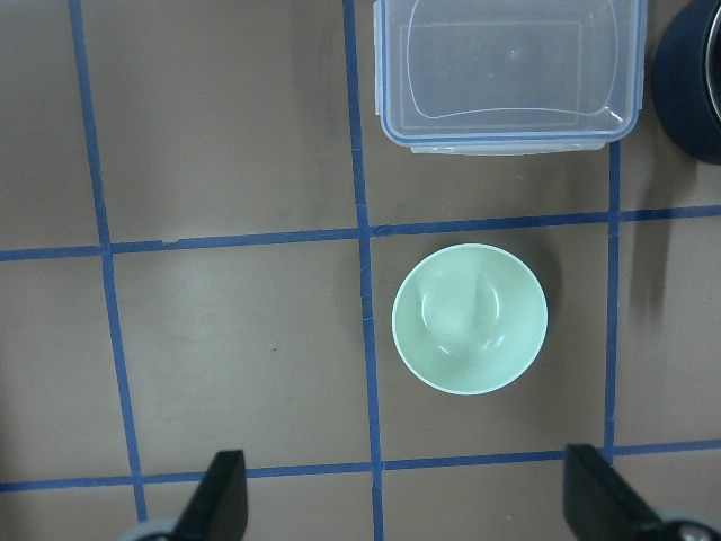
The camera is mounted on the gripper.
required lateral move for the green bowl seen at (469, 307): Right
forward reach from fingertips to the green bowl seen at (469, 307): 344 mm
